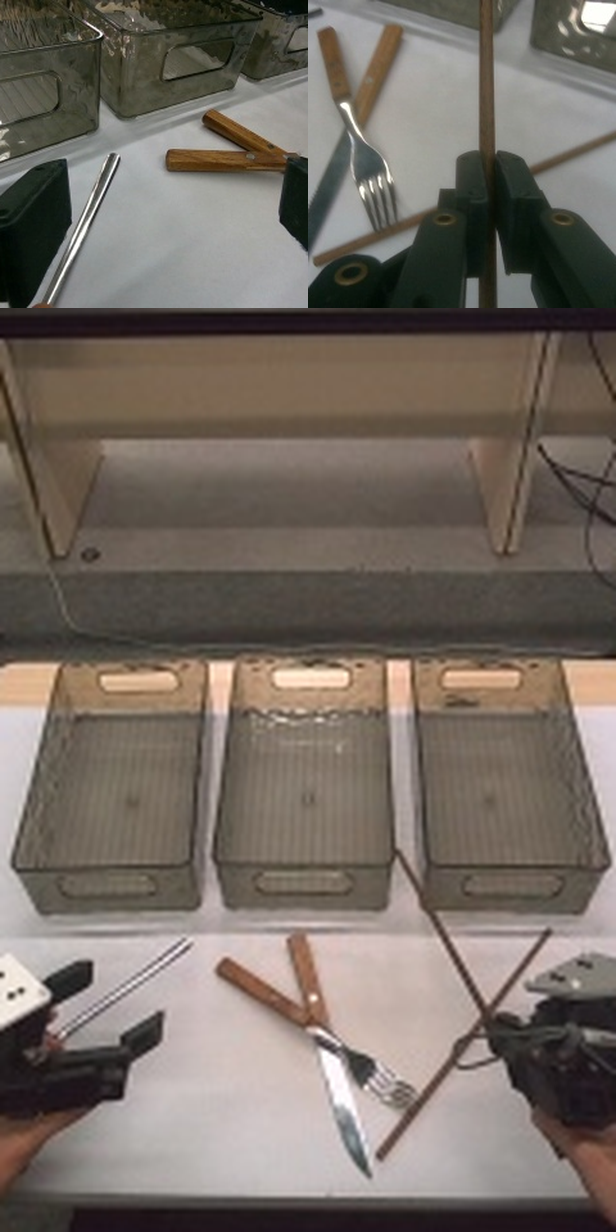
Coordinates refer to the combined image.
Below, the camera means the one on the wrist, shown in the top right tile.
Input: the depth at point x=344, y=110? Give it in centimetres.
Output: roughly 21.1 centimetres
Input: How far from point x=344, y=110 is the wooden-handled fork at x=360, y=150? Give it in centimetres.
Output: roughly 3.5 centimetres
Input: Please tell me whether point x=340, y=247 or point x=467, y=60 is farther from the camera.
Output: point x=467, y=60
Input: Give me the depth of the wooden-handled fork at x=360, y=150. Give it in centimetres.
Output: roughly 20.2 centimetres
Input: please estimate depth for point x=361, y=218
Give it in centimetres.
Output: roughly 18.1 centimetres
